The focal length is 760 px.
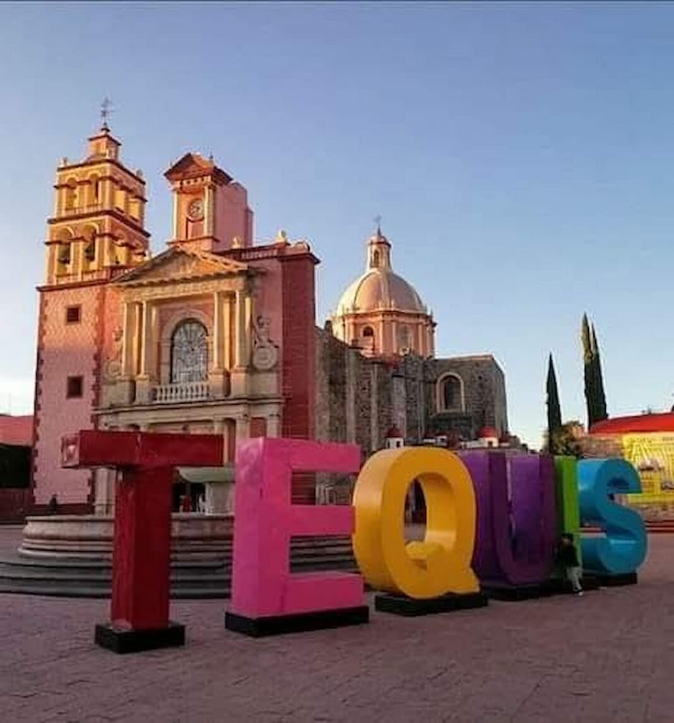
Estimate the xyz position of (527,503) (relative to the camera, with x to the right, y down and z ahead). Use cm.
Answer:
(275, 204, 1098)

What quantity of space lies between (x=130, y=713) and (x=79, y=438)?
2817 millimetres

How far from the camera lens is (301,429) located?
26.5 m

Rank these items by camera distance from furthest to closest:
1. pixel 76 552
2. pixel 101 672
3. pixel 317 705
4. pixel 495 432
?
pixel 495 432, pixel 76 552, pixel 101 672, pixel 317 705

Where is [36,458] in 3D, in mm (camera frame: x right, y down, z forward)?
(-11848, 3817, 29984)

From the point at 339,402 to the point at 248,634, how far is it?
25845 mm

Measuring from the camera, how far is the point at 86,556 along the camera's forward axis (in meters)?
12.2

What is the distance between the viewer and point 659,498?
25.5m

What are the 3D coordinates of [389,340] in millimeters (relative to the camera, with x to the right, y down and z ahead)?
(3331, -1312, 48688)

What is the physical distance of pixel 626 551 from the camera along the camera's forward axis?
12289 millimetres

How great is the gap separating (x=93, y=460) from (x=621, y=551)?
8855 millimetres

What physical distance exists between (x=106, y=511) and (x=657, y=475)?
19537 mm

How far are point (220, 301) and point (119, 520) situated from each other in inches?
850

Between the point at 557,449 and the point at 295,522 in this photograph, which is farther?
the point at 557,449

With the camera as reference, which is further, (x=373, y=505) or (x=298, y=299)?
(x=298, y=299)

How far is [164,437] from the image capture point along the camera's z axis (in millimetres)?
7535

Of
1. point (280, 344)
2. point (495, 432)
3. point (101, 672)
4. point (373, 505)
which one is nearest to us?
point (101, 672)

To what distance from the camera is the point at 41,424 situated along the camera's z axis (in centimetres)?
3036

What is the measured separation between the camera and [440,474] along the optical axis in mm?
9617

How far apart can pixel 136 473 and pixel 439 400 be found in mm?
36138

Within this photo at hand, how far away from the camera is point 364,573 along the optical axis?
9266 millimetres

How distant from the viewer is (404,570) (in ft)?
29.5
